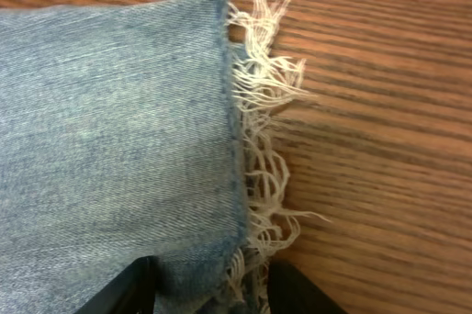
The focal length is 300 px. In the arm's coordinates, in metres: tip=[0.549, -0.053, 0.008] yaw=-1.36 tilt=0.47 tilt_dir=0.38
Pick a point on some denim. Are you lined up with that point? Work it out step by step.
Denim: at (81, 162)
Spot straight below the gripper: (210, 269)
Gap right in the picture ≈ -0.047 m
Gap up in the picture ≈ 0.036 m
Picture right, in the arm's axes = (cos(yaw), sin(yaw)) = (cos(-1.36), sin(-1.36)) = (0.209, -0.978)
Picture up, in the arm's axes = (-sin(yaw), cos(yaw)) = (0.978, 0.209)
Move = gap right × picture right + gap up × picture up = -0.047 × (0.209, -0.978) + 0.036 × (0.978, 0.209) = (0.025, 0.053) m
Goal = tip + move = (0.549, -0.053) + (0.025, 0.053) = (0.574, 0.000) m
Length of the move = √(0.025² + 0.053²) = 0.059 m
Lined up (within 0.02 m)? 0.059 ≥ 0.02, so no
